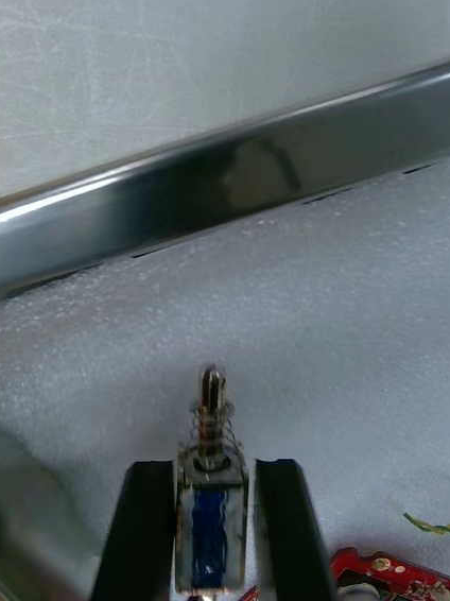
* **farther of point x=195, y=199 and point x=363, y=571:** Point x=363, y=571.
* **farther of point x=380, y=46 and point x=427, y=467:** Point x=427, y=467.
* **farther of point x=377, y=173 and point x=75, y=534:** Point x=75, y=534.
